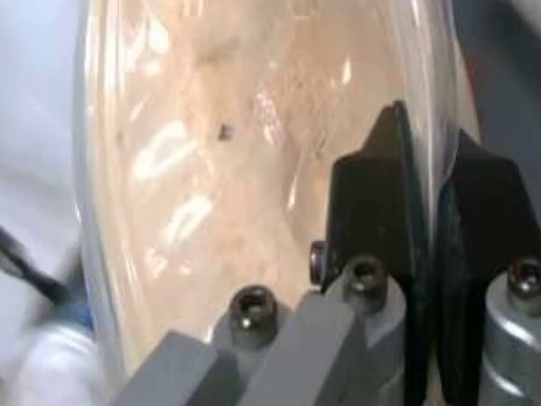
What depth does the camera see pixel <536, 346> at? [cm] Digits only.
=> 8.3
What depth does the camera see pixel <32, 232> at? [cm] Digits only.
=> 104.7
What depth does the camera see pixel <118, 100> at? [cm] Digits only.
=> 21.1
What depth does the camera see pixel <36, 39> at? [cm] Digits only.
=> 85.8
